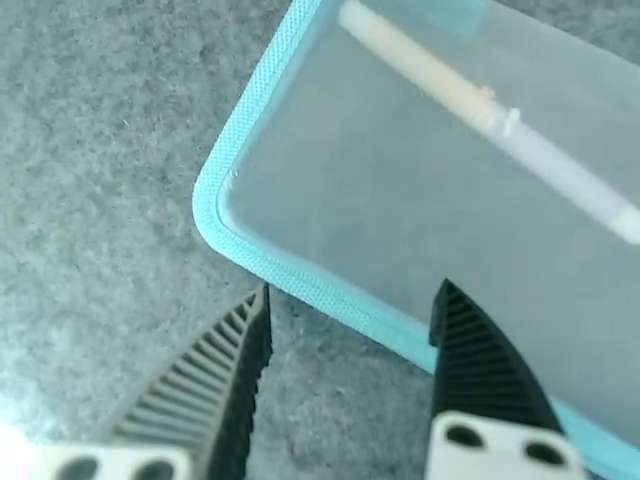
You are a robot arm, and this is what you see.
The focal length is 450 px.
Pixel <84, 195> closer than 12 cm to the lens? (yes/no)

no

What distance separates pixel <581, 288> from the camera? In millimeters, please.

166

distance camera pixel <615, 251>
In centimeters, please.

16.7

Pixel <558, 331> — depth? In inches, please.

6.5

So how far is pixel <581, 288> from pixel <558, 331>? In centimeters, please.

1.8

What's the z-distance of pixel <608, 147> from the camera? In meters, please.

0.171

